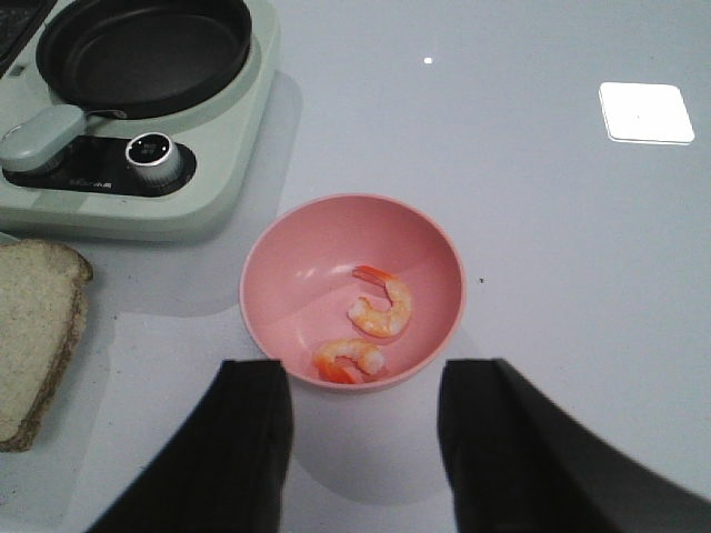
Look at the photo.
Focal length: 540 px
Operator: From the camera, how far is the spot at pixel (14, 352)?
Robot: Somewhere near 33.9 cm.
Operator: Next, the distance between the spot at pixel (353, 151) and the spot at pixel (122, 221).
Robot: roughly 19.4 cm
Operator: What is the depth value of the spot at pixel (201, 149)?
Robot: 39.2 cm, roughly.
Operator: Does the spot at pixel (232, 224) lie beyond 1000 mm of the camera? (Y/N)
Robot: N.
